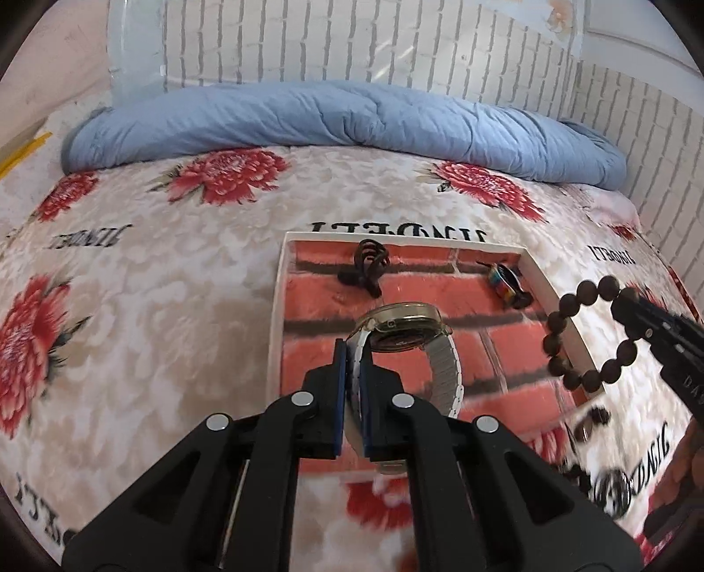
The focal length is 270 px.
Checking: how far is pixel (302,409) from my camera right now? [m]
0.068 metres
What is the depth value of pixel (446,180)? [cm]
53.6 centimetres
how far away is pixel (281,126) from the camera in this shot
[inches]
21.2 inches
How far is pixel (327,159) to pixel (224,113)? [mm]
294 millimetres
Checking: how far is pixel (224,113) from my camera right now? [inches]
20.0 inches
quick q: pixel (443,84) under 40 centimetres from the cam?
no
